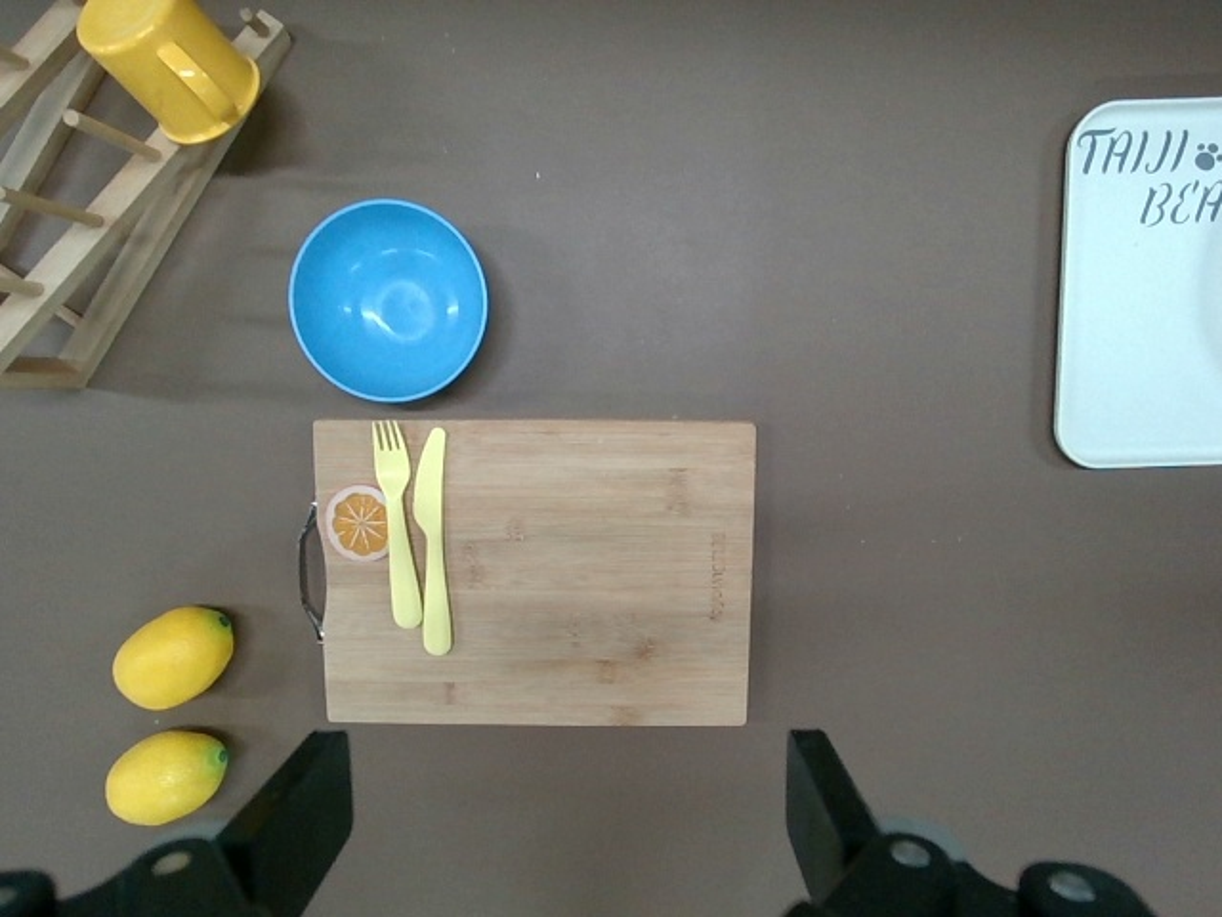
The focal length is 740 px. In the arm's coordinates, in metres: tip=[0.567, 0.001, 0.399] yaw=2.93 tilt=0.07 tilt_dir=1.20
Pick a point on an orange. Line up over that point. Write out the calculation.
Orange: pixel (354, 520)
Going straight down, the gripper lands at: (609, 468)
Gap right in the picture: about -0.191 m
Gap up in the picture: about -0.035 m
Picture right, in the arm's axes = (cos(yaw), sin(yaw)) = (cos(2.93), sin(2.93)) = (-0.978, 0.210)
Picture up, in the arm's axes = (-sin(yaw), cos(yaw)) = (-0.210, -0.978)
Move = gap right * picture right + gap up * picture up = -0.191 * (-0.978, 0.210) + (-0.035) * (-0.210, -0.978) = (0.194, -0.006) m
Target = tip + move = (0.567, 0.001) + (0.194, -0.006) = (0.761, -0.005) m
Length of the move = sqrt(0.194^2 + (-0.006)^2) = 0.194 m
Lined up before the move (within 0.02 m)? 0.194 >= 0.02, so no
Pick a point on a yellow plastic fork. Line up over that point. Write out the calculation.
Yellow plastic fork: pixel (392, 467)
Going straight down, the gripper lands at: (609, 468)
Gap right in the picture: about -0.160 m
Gap up in the picture: about 0.005 m
Picture right, in the arm's axes = (cos(yaw), sin(yaw)) = (cos(2.93), sin(2.93)) = (-0.978, 0.210)
Picture up, in the arm's axes = (-sin(yaw), cos(yaw)) = (-0.210, -0.978)
Move = gap right * picture right + gap up * picture up = -0.160 * (-0.978, 0.210) + 0.005 * (-0.210, -0.978) = (0.155, -0.038) m
Target = tip + move = (0.567, 0.001) + (0.155, -0.038) = (0.722, -0.037) m
Length of the move = sqrt(0.155^2 + (-0.038)^2) = 0.160 m
Lined up before the move (within 0.02 m)? 0.160 >= 0.02, so no
